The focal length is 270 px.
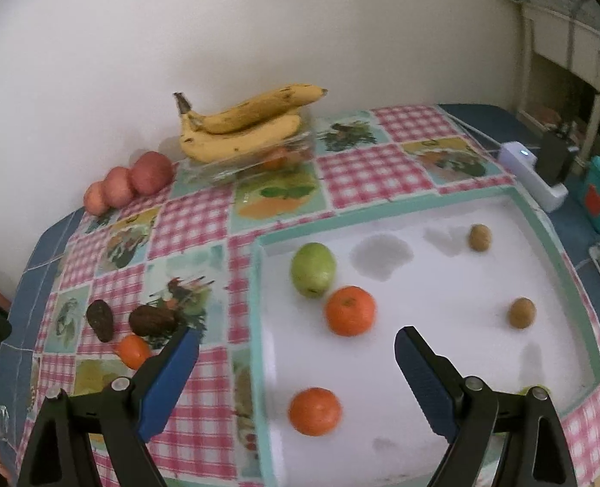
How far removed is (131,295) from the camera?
278mm

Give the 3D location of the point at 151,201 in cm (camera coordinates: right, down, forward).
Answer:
(-25.6, -7.5, 40.1)

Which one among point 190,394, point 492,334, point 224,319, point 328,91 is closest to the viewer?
point 492,334

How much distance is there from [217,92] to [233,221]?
25.6 centimetres

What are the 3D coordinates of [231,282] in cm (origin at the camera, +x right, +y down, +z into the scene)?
(-6.9, 3.9, 25.9)

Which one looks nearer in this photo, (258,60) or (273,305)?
(273,305)

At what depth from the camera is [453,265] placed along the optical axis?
0.21 meters

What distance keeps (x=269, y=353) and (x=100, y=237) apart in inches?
15.13

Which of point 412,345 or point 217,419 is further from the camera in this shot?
point 217,419

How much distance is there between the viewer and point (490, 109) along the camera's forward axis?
391 mm

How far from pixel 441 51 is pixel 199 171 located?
471 mm

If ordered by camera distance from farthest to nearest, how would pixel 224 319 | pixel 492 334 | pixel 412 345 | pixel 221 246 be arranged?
pixel 221 246, pixel 224 319, pixel 492 334, pixel 412 345

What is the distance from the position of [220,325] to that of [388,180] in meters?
0.24

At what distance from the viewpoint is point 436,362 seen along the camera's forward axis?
75 millimetres

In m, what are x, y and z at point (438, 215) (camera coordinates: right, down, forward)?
(0.141, -0.030, 0.242)

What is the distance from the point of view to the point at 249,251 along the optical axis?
0.898 ft

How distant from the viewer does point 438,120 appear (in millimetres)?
371

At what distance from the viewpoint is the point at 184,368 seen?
8.7 cm

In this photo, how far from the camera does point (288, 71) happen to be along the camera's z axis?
374 millimetres

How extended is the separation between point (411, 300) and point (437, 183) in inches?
5.94

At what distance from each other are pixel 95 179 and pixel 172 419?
544mm

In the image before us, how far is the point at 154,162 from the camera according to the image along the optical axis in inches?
15.08

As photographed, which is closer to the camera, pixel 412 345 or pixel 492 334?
pixel 412 345
